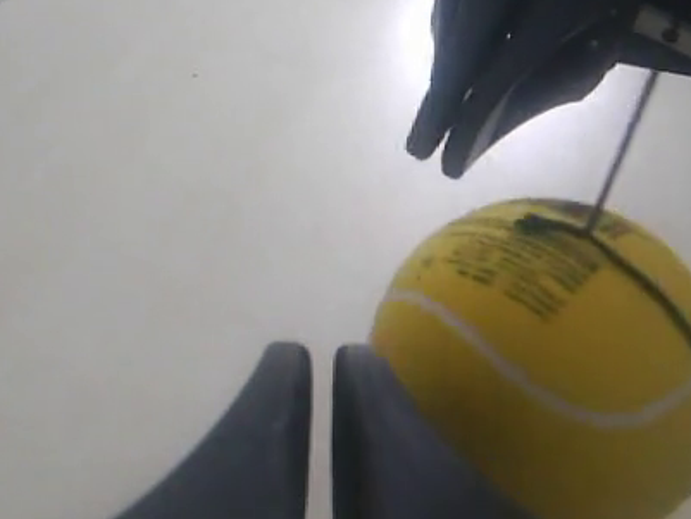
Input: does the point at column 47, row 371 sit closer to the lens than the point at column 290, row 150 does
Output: Yes
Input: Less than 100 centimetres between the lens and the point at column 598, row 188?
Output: Yes
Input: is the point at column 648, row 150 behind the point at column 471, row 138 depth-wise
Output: Yes
